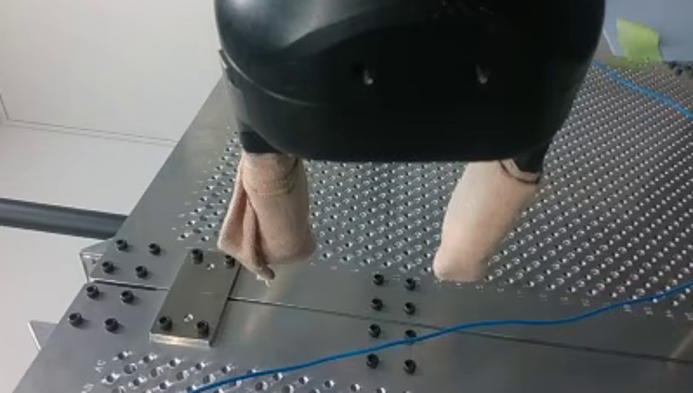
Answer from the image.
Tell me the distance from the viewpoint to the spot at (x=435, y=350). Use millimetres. 439 mm.
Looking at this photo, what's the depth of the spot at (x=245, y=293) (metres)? 0.468 m.
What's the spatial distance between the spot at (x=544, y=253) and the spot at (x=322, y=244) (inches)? 9.2 in.
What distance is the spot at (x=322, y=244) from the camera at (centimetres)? 53.0 cm.
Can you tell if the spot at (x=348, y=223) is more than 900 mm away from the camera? No.
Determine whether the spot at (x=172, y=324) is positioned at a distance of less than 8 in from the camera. No.
